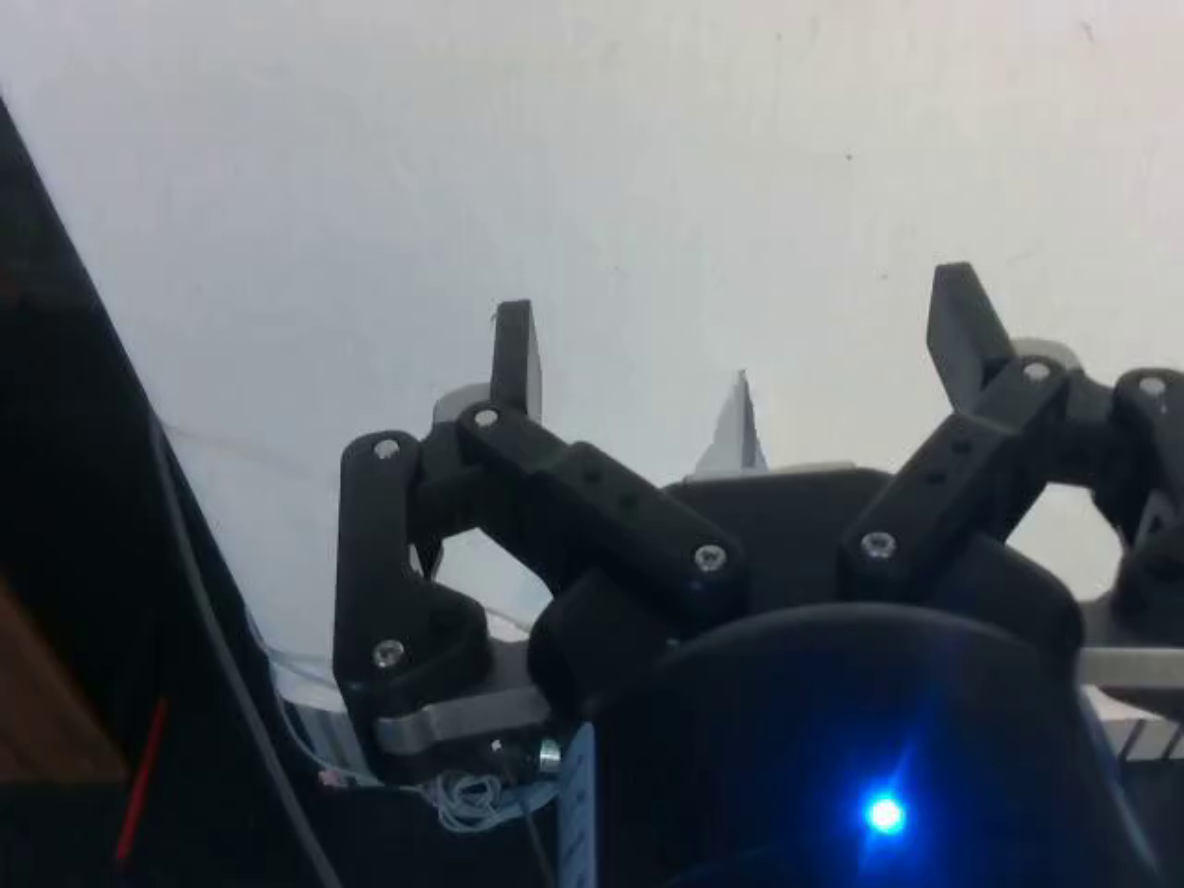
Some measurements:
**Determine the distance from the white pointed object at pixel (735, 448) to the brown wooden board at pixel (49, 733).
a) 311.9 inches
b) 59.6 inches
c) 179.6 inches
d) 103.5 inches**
b

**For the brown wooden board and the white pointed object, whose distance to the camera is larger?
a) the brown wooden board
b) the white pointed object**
a

